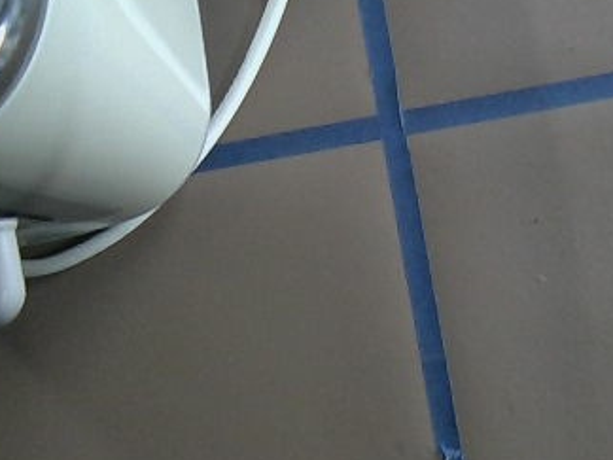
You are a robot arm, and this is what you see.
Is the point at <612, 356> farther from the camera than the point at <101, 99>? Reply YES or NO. YES
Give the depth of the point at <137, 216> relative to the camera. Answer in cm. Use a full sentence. In camera coordinates, the point at <137, 216> has a depth of 34.7 cm.
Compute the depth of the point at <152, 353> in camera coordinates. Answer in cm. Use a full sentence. The distance between the lens and the point at <152, 353> is 35.1 cm.
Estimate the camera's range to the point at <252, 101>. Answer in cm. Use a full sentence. The depth of the point at <252, 101> is 35.2 cm.
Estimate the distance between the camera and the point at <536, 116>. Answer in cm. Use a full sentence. In this image, the depth of the point at <536, 116> is roughly 34.0 cm.
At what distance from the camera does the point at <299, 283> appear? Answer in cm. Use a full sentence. In camera coordinates, the point at <299, 283> has a depth of 34.6 cm.
